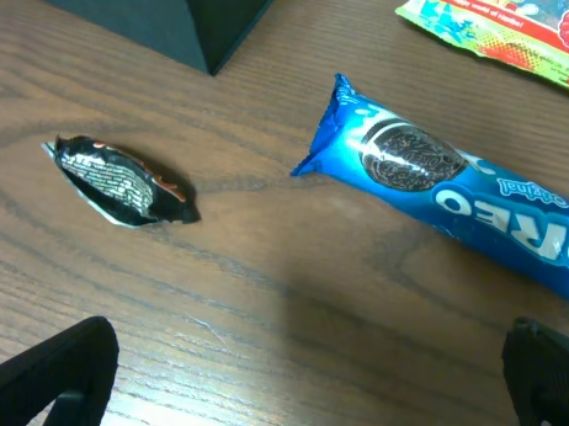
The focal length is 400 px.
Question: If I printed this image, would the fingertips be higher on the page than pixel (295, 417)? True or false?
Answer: true

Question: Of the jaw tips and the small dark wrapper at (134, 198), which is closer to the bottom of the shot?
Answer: the jaw tips

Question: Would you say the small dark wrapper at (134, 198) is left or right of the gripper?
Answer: left

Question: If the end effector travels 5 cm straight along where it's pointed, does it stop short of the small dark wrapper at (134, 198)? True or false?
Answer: true

